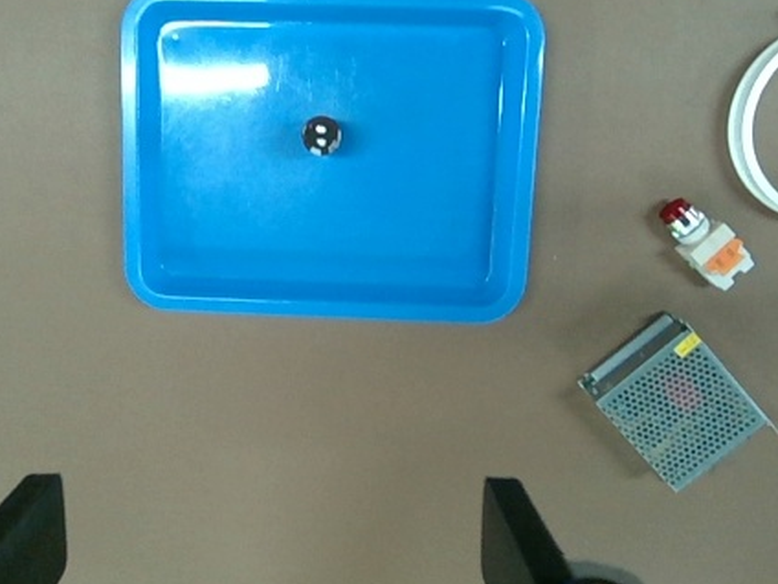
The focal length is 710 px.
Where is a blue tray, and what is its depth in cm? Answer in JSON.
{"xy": [408, 223], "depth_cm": 60.9}
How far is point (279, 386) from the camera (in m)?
0.64
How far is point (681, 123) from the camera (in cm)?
58.7
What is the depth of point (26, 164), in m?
0.61
